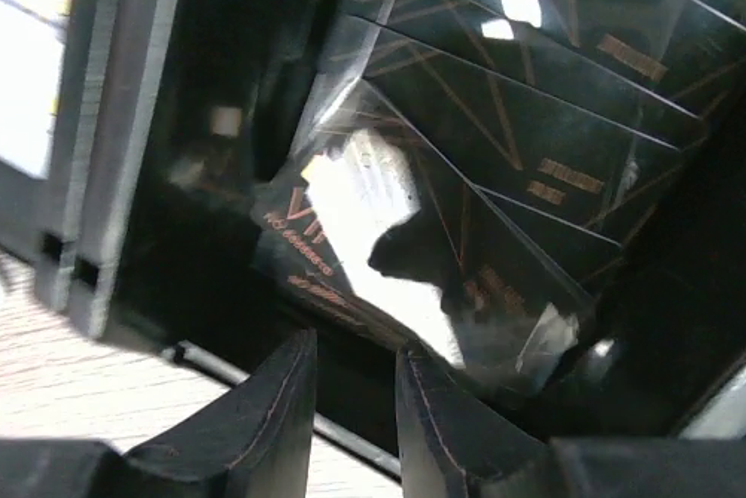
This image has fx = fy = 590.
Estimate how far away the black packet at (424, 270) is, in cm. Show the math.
Real size ≈ 9.5 cm
Endpoints: (291, 155), (547, 376)
Apparent size = √((547 − 291)² + (376 − 155)²) = 338 px
Distance from the camera = focal length × real size / apparent size = 590 × 9.5 / 338 = 16.6 cm
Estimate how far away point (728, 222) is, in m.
0.109
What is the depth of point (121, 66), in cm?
9.5
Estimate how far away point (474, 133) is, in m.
0.140
